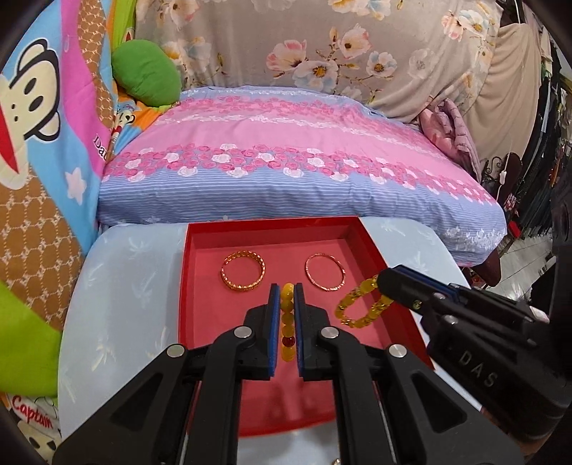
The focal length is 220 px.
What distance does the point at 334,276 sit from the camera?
0.294 meters

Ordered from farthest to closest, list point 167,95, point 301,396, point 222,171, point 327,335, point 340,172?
point 167,95, point 340,172, point 222,171, point 301,396, point 327,335

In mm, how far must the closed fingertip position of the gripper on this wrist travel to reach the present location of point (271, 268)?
161

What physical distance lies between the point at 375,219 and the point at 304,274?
0.200 m

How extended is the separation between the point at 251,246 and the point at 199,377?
0.816ft

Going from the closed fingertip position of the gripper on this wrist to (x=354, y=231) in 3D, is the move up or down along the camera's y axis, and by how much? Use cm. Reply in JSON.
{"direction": "up", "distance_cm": 3.7}

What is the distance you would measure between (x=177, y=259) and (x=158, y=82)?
0.670 m

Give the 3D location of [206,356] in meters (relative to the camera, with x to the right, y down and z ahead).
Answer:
(-0.028, 0.044, 0.065)

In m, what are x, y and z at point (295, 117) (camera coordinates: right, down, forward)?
(0.032, -0.389, 0.672)

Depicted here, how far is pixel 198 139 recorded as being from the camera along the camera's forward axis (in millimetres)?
455

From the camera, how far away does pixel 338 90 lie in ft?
3.086

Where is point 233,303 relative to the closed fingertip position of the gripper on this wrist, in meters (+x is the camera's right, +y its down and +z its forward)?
(-0.062, 0.050, 0.116)

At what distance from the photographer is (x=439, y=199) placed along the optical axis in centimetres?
45.1

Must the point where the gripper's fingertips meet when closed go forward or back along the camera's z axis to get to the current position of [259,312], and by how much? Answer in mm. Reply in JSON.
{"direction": "back", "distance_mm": 34}

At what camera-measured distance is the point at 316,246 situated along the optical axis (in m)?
0.327

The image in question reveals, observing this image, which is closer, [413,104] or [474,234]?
[474,234]

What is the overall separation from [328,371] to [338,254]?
0.871ft

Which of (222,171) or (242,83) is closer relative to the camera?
(222,171)

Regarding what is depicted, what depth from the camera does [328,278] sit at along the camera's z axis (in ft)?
0.953

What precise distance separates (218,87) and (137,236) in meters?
0.899

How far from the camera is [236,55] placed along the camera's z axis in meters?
0.733

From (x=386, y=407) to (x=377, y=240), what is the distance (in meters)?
0.332

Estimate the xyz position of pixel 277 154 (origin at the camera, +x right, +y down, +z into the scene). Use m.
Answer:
(-0.017, -0.167, 0.451)

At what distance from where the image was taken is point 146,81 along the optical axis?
487 millimetres

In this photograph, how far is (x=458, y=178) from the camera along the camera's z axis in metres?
0.634

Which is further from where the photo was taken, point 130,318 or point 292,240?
point 292,240

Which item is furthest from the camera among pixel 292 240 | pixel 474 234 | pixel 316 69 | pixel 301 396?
pixel 316 69
